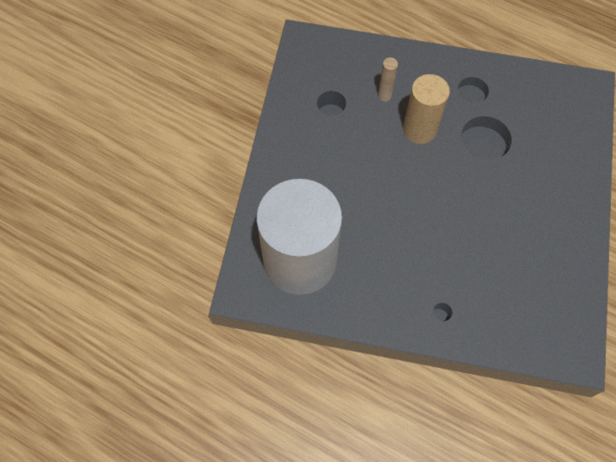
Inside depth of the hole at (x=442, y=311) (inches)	0.4
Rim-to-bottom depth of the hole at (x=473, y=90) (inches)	0.3
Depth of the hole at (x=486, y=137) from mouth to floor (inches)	0.4
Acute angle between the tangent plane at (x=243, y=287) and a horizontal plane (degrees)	0
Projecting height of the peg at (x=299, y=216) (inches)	1.9
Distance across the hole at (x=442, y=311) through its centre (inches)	0.3
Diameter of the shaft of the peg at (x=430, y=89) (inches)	0.7
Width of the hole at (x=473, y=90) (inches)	0.6
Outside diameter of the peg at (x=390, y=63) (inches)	0.3
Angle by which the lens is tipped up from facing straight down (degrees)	23
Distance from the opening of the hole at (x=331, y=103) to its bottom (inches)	0.5
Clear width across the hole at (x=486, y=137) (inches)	1.0
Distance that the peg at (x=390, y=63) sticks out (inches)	1.1
